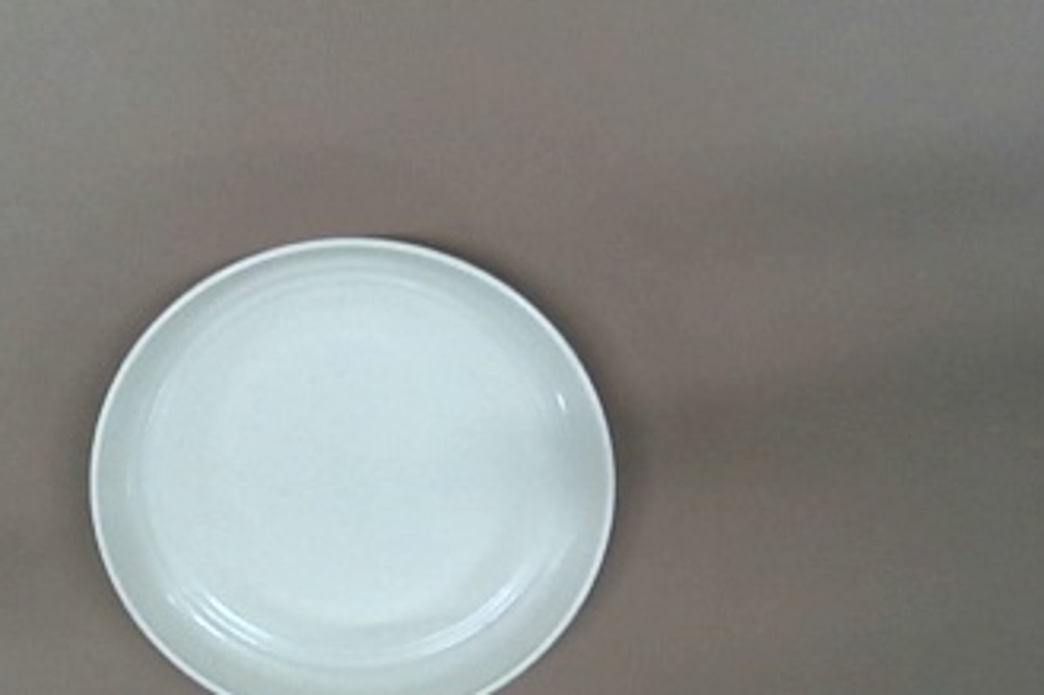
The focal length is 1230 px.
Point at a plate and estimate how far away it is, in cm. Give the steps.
Position in the image: (356, 461)
Edges: (93, 483), (614, 483)
Size in pixels = 614 - 93 = 521 px
Actual size ~ 19.8 cm
Depth = focal length * actual size / size in pixels = 1230 * 19.8 / 521 = 46.7 cm
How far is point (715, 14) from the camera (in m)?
0.444
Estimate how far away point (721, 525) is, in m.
0.496
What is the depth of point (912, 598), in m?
0.506
